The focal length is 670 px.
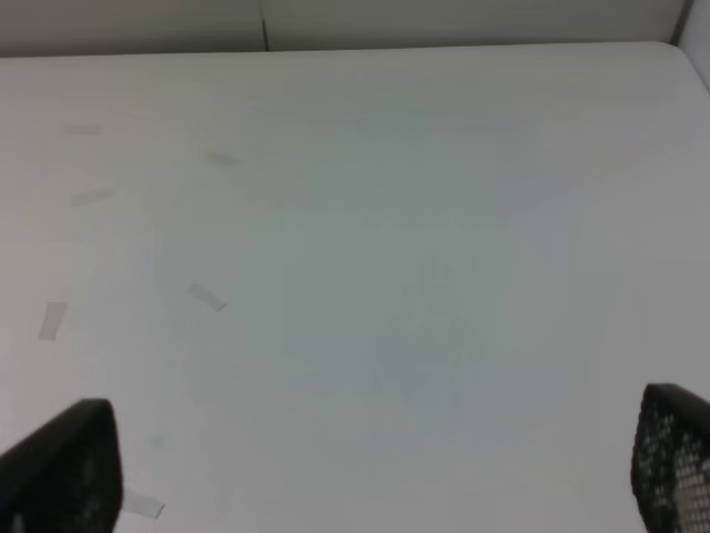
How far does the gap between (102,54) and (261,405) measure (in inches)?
17.74

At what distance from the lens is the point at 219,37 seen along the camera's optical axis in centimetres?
67.7

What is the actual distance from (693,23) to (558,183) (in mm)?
263

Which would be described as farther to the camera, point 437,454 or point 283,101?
point 283,101

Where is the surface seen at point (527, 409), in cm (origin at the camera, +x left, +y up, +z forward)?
(-10.4, -8.7, 41.6)

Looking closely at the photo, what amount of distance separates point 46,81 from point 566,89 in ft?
1.585

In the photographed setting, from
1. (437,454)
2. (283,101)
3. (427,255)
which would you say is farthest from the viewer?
(283,101)

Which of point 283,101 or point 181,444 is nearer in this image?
point 181,444

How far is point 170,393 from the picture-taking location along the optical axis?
1.398ft

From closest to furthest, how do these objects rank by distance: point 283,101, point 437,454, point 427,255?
point 437,454, point 427,255, point 283,101

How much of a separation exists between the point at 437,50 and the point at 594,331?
13.49 inches

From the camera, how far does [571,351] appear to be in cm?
44.2

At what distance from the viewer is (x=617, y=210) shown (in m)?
0.523

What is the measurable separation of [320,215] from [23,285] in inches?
8.55

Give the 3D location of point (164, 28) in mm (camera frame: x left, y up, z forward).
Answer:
(189, 234, 669)

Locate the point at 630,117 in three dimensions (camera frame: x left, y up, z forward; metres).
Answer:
(-0.239, 0.131, 0.597)

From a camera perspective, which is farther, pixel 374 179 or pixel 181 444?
pixel 374 179

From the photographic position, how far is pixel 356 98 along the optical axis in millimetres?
619

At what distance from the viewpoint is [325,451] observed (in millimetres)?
399

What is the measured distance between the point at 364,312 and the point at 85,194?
0.249 metres

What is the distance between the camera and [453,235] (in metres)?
0.508

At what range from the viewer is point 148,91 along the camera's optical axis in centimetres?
62.8

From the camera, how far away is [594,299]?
0.469 meters
